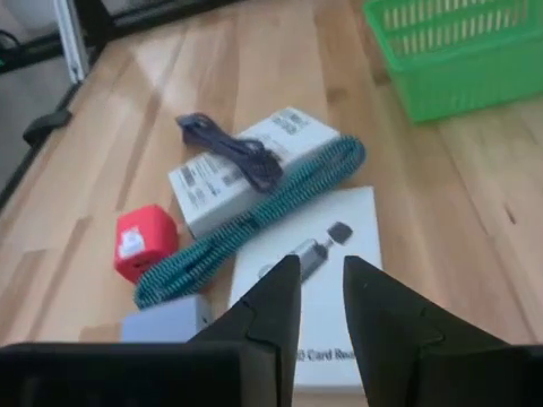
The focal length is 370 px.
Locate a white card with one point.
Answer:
(313,266)

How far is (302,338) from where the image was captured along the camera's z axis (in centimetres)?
17.9

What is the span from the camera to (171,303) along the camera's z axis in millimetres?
204

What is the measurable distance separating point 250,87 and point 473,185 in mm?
234

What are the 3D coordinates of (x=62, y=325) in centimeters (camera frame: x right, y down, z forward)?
(-13.8, 8.0, 24.7)

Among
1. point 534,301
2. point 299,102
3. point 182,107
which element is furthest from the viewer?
point 182,107

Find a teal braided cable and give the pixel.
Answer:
(252,221)

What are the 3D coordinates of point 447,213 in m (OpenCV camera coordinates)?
(0.105, 0.006, 0.215)

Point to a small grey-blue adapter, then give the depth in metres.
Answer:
(161,323), 0.197 metres

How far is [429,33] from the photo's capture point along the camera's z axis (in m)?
0.307

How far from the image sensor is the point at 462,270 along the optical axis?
0.191 meters

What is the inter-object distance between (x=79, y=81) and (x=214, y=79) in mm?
226

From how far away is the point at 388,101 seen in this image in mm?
297

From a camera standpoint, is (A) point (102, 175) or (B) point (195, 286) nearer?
(B) point (195, 286)

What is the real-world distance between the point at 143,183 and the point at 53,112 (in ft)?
0.743

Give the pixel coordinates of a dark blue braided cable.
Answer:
(226,144)

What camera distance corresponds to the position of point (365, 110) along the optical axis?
29.8cm

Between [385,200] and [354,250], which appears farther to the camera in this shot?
[385,200]

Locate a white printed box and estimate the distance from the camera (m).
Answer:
[235,170], 0.254 m

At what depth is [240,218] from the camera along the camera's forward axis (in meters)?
0.223

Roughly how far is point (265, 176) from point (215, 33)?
0.340 metres

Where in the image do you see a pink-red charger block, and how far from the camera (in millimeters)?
[143,242], 232 millimeters

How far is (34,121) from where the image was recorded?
1.493 feet
